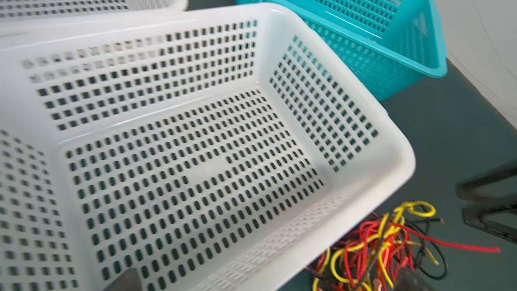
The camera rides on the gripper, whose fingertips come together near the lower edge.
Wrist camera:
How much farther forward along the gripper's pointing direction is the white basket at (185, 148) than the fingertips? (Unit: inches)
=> 8.3
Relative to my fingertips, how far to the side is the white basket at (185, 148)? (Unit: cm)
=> left 9.8
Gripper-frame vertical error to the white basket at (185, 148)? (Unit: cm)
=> down 6.1
